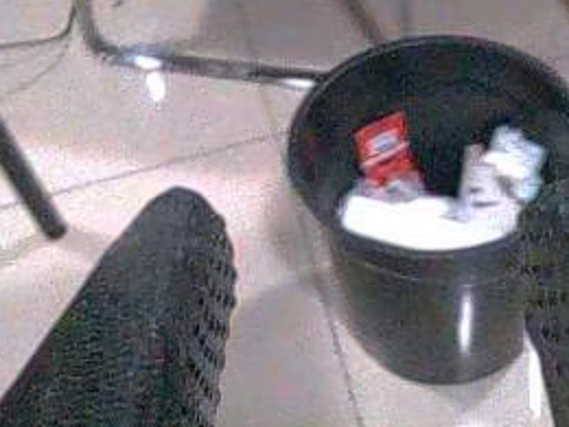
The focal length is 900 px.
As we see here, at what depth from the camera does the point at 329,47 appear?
113.1 centimetres

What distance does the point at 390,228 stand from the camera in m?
0.84

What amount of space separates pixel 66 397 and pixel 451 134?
2.612ft

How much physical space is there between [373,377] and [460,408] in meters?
0.09

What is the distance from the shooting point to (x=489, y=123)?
2.659 feet

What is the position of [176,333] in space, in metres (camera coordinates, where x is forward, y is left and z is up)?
(0.074, 0.009, -0.010)

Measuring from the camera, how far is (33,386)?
0.07m

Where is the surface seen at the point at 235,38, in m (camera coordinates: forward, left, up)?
(1.174, 0.064, 0.233)

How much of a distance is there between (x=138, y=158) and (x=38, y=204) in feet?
0.47

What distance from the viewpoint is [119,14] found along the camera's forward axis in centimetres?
124.3

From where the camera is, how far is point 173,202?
3.77 inches

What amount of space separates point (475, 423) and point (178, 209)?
2.536ft

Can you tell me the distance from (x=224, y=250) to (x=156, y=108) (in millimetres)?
1033

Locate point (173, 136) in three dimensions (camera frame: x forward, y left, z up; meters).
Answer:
(1.078, 0.132, 0.093)

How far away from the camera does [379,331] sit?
0.80 m

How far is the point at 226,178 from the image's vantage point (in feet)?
3.37

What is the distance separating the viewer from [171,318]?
0.241 feet

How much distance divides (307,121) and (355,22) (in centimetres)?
43.4
